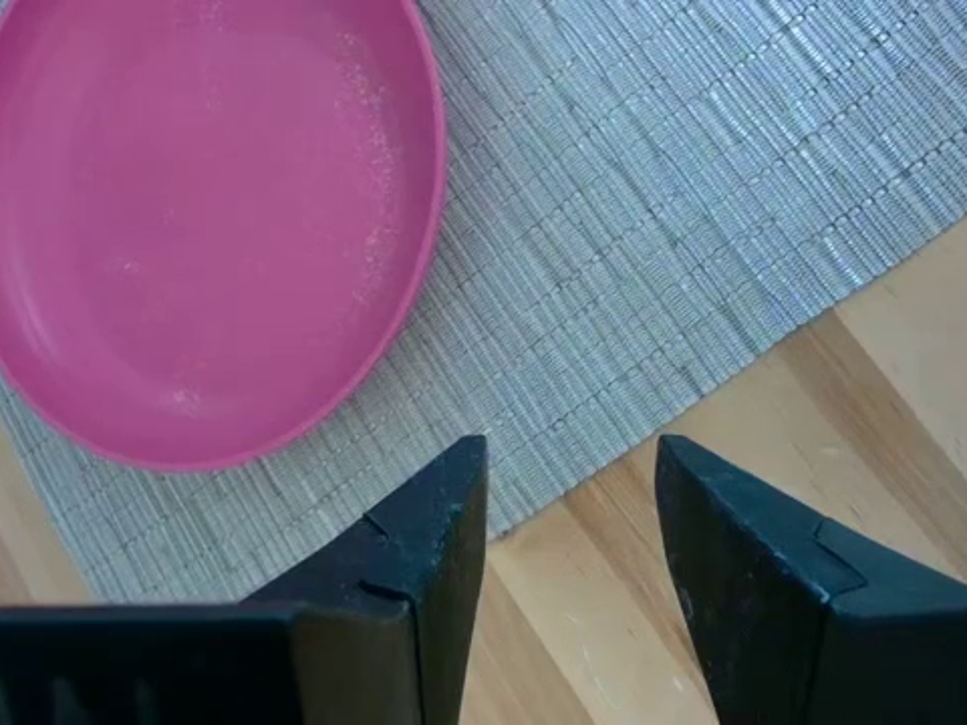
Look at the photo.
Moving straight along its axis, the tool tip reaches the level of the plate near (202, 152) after 15.2 centimetres.
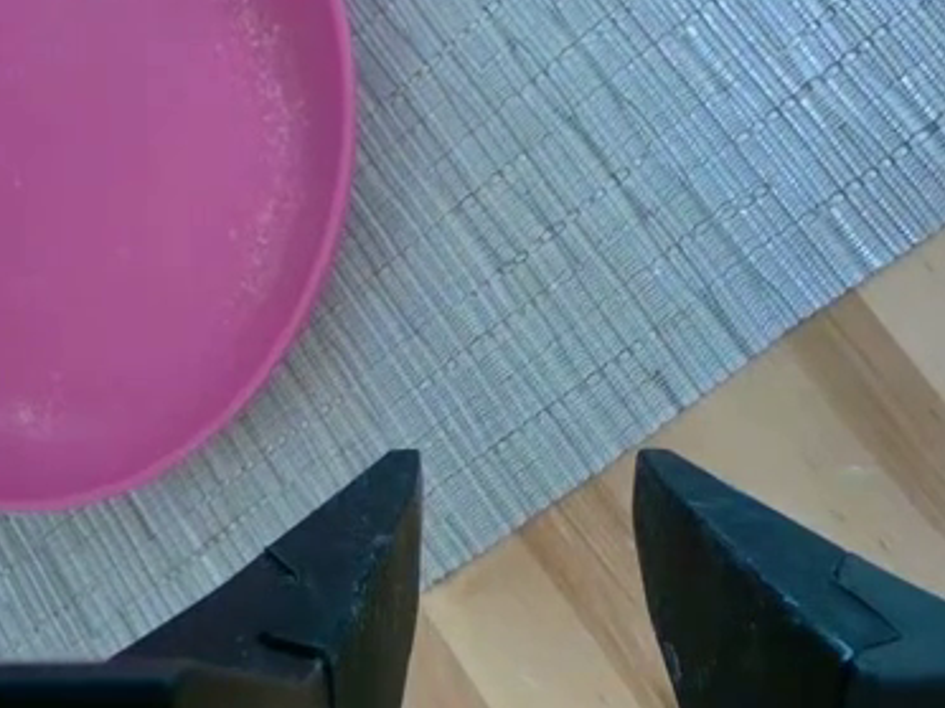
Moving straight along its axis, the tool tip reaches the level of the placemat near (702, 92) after 10.7 centimetres.
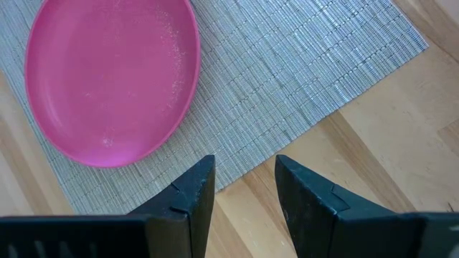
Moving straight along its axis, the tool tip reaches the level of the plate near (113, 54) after 15.1 centimetres.
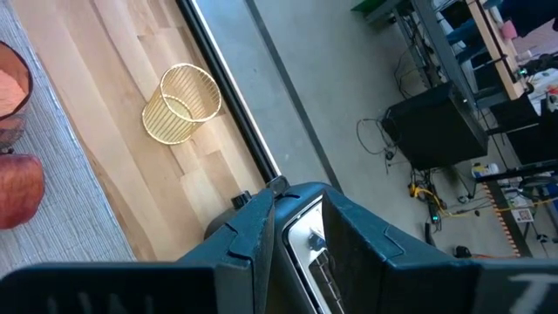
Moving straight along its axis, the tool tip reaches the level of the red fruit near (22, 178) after 15.2 centimetres.
